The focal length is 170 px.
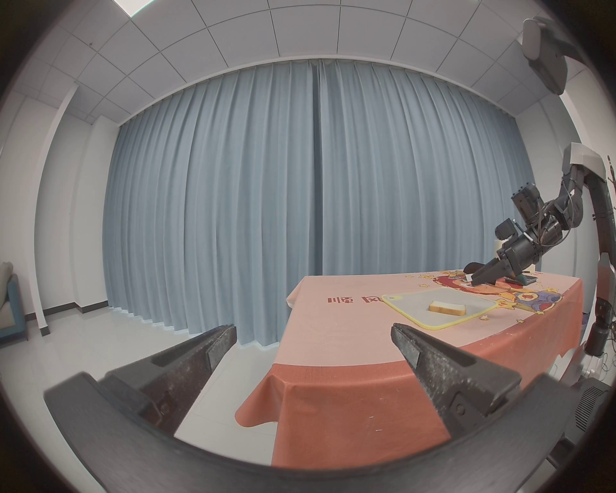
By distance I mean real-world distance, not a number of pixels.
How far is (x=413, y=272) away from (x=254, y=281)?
1.27 meters

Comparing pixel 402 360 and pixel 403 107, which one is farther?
pixel 403 107

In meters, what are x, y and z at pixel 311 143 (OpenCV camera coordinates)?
(0.031, -0.797, 1.212)

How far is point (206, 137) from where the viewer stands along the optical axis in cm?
127.5

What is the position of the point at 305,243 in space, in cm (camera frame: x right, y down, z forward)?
(-1.6, -0.3, 120.6)

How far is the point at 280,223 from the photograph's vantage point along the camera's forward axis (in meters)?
1.23

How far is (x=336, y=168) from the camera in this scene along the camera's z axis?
4.018ft

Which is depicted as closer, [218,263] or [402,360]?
[402,360]

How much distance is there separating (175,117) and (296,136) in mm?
1533

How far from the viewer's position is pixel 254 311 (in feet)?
4.25

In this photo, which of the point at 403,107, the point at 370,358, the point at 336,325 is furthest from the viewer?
the point at 403,107

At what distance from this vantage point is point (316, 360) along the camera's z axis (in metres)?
0.19

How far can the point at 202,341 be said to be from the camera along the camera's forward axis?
2.68 inches

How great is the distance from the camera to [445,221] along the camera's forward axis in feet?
3.81

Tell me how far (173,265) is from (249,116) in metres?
1.55

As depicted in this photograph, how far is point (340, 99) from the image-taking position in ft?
3.97

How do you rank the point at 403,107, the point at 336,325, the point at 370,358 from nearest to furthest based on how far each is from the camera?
the point at 370,358
the point at 336,325
the point at 403,107

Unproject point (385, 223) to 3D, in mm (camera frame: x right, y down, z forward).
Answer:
(599, -156, 1207)

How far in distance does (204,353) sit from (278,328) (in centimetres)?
137.9

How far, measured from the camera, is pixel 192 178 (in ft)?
4.25

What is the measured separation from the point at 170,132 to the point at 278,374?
2.32 m

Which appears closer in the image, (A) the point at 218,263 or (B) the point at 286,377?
(B) the point at 286,377

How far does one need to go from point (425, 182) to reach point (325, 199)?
874 mm
